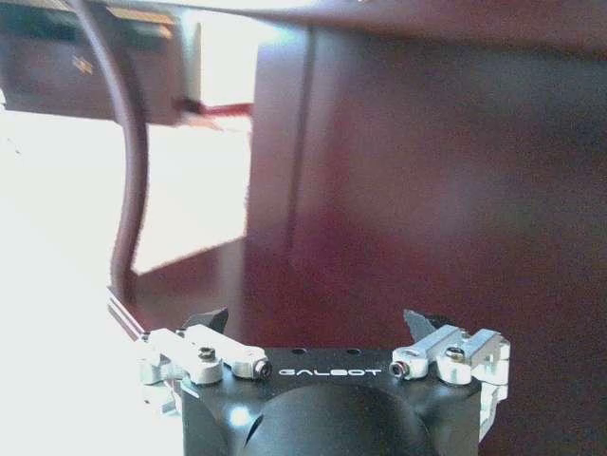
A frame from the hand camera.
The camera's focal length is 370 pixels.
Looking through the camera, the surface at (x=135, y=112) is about 63.8 cm away.
